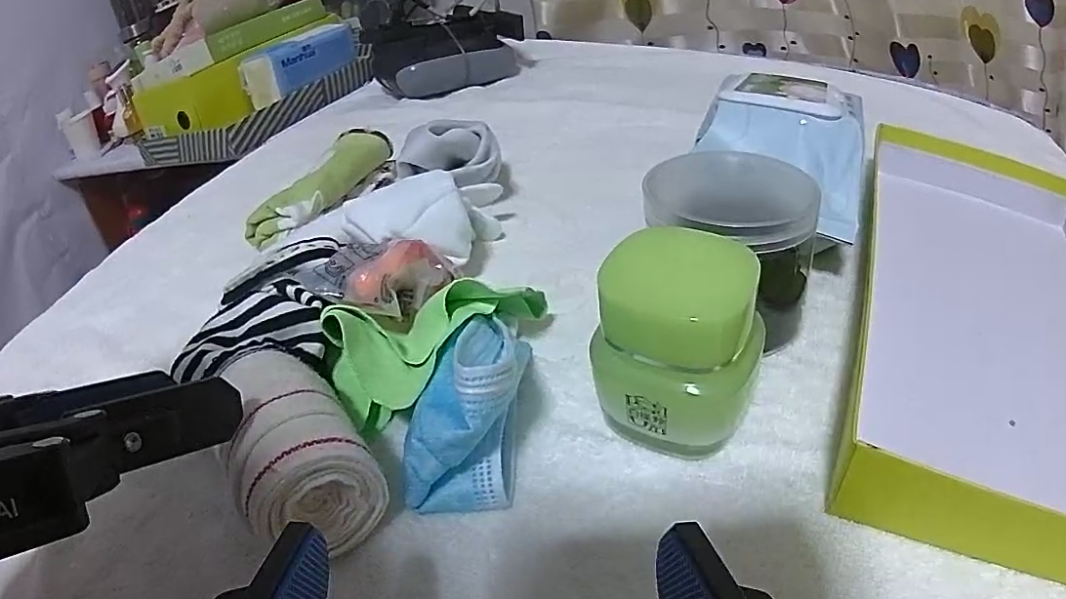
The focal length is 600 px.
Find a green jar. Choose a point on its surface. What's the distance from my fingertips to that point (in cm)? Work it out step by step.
Where the fingertips would meet: at (491, 546), depth: about 12.9 cm
Green jar: at (677, 339), depth: about 16.0 cm
Ahead = object depth - fingertip depth = 16.0 - 12.9 = 3.1 cm
Right of the fingertips: about 5.2 cm
Down from the fingertips: about -4.8 cm
Distance = sqrt(ahead^2 + right^2 + down^2) = sqrt(3.1^2 + 5.2^2 + (-4.8)^2) = 7.7 cm
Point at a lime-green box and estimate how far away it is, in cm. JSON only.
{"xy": [970, 397], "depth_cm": 17.7}
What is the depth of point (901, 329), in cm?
21.0
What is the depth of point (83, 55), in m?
0.867
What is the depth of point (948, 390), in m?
0.182
